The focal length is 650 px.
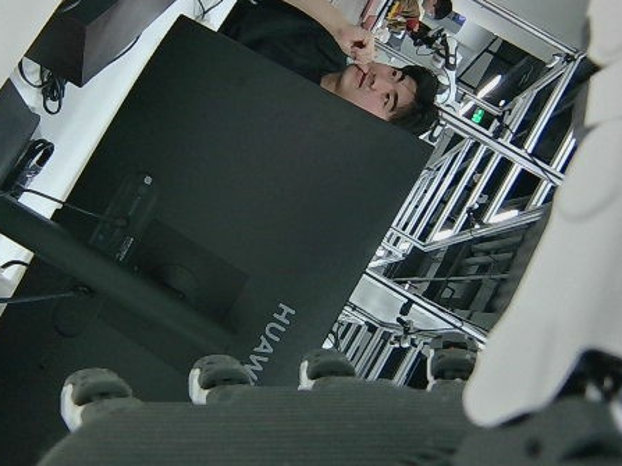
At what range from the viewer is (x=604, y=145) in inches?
3.42

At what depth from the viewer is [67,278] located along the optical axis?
0.68 m

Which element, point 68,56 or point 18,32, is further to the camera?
point 68,56

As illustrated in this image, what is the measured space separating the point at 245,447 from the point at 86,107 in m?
0.84

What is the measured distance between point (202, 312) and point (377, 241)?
191 millimetres

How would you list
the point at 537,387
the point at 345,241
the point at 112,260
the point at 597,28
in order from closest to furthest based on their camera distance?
the point at 537,387 < the point at 597,28 < the point at 112,260 < the point at 345,241

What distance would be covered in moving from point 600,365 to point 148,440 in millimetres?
61

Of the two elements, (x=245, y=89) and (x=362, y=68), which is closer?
(x=245, y=89)

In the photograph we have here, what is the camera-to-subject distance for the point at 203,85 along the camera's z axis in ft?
2.25

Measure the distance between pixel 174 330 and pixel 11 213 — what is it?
0.596 feet

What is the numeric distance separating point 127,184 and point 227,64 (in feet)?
0.55

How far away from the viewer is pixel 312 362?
0.642 ft

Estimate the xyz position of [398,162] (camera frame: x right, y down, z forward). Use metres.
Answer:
(0.089, -0.073, 0.661)

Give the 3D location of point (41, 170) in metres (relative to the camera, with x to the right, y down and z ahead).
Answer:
(-0.336, -0.078, 0.786)

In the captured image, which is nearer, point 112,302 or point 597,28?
point 597,28

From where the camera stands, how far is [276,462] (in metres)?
0.09

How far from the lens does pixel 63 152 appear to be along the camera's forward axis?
871 mm

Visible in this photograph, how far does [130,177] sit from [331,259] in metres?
0.23

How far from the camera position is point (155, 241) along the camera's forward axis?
0.68 metres

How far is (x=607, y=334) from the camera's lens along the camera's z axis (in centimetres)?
7.8

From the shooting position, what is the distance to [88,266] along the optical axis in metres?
0.58

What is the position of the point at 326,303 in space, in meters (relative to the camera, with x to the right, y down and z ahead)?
(0.015, 0.072, 0.661)

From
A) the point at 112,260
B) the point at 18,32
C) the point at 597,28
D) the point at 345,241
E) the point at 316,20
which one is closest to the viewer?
the point at 597,28
